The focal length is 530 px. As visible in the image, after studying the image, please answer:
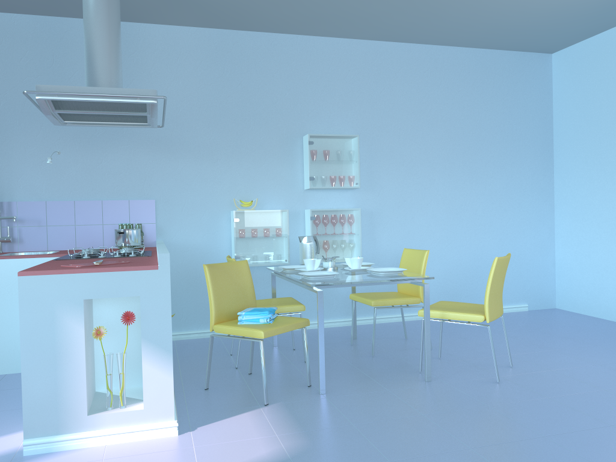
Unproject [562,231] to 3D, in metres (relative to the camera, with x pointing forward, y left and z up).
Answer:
(5.15, -2.46, -0.01)

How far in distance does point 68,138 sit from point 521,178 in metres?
4.03

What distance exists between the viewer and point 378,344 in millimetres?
3925

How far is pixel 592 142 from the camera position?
475cm

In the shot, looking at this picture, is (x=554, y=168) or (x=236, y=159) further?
(x=554, y=168)

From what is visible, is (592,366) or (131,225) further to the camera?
(131,225)

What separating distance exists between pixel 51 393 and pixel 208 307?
7.02 ft

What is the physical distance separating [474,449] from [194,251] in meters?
2.77

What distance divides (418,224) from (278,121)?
1.57 m

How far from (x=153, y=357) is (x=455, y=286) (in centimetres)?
333

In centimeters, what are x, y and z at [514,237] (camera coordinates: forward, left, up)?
(513, -199, -7)

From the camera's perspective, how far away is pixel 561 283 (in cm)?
519

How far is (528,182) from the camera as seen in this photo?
17.0 ft

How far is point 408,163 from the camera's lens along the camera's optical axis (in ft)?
15.8

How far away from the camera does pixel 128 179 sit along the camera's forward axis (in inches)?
163

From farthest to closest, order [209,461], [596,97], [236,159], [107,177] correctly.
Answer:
[596,97] > [236,159] > [107,177] > [209,461]

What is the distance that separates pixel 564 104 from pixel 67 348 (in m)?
4.78

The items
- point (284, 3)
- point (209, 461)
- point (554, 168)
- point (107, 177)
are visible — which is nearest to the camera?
point (209, 461)

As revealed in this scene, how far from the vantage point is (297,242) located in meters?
4.53

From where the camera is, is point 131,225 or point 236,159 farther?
point 236,159

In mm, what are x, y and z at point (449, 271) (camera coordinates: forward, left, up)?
(4938, -1306, -370)

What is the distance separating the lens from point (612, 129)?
4526mm

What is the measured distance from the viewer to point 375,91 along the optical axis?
186 inches
